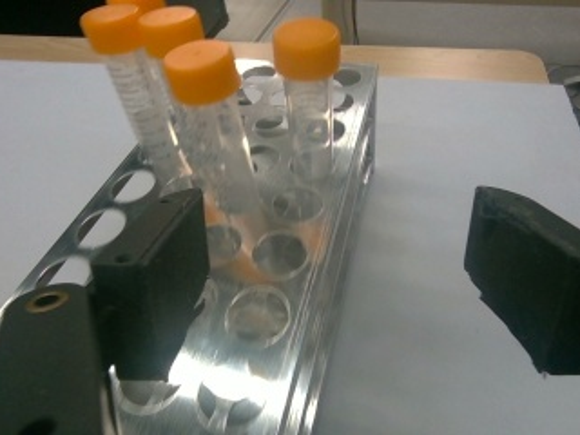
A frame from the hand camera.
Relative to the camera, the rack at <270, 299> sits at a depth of 12.2 centimetres.
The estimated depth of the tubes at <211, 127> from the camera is 12.4 centimetres.
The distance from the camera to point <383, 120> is 30.1 centimetres.
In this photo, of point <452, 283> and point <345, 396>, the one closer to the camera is point <345, 396>.
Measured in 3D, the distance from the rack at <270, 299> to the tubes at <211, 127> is 5.6 centimetres.
